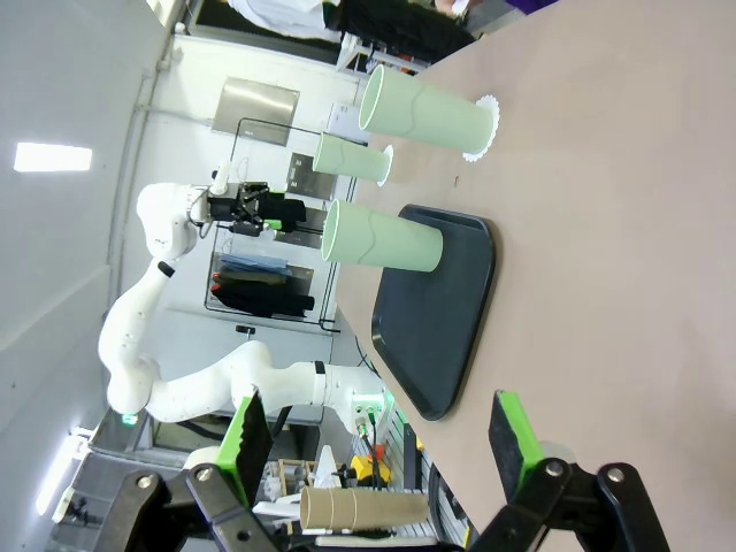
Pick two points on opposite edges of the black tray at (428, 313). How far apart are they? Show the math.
True size ≈ 26.5 cm
Edge pixels: (405, 391), (455, 213)
Apparent size = √((455 - 405)² + (391 - 213)²) = 185 px
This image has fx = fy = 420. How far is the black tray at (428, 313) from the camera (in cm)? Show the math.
Distance = focal length × true size / apparent size = 420 × 26.5 / 185 = 60.2 cm
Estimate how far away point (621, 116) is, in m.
0.289
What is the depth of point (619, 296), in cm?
28.1
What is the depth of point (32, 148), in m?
1.824
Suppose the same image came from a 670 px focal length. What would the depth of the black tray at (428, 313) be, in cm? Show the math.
Distance = focal length × true size / apparent size = 670 × 26.5 / 185 = 96.0 cm
